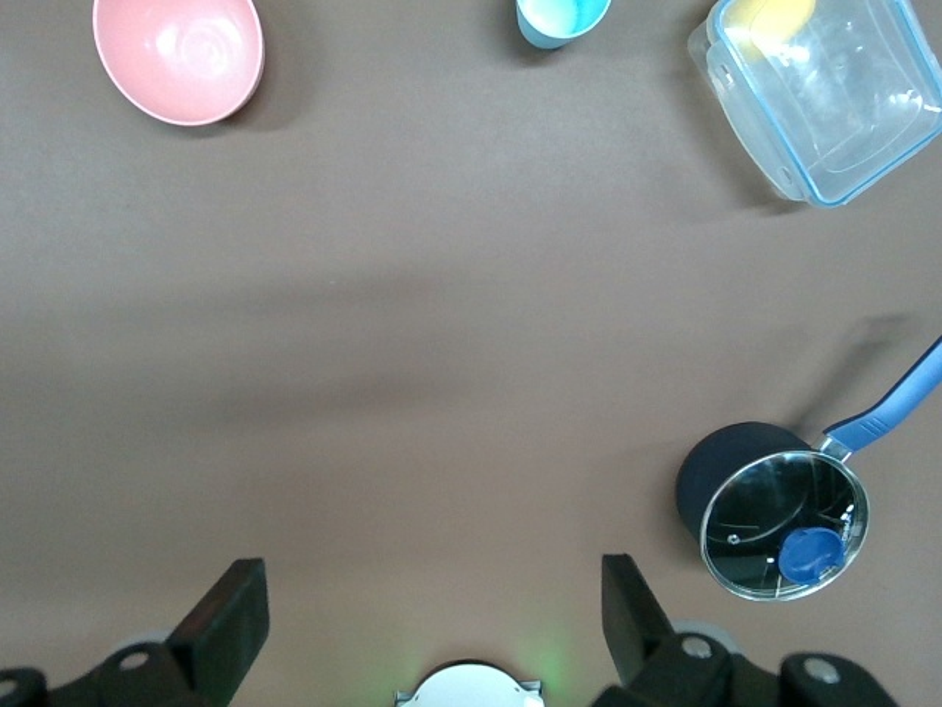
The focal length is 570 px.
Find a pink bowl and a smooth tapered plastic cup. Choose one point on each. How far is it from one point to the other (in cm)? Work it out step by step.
Pink bowl: pixel (184, 59), depth: about 50.4 cm
Smooth tapered plastic cup: pixel (551, 22), depth: about 50.9 cm
Offset in the image plane: about 33.0 cm
Depth offset = 50.9 - 50.4 = 0.5 cm
Total distance = sqrt(offset in the image plane^2 + depth offset^2) = sqrt(33.0^2 + 0.5^2) = 33.0 cm
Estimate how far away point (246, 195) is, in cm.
54.9
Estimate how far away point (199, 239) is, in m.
0.560
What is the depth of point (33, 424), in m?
0.609
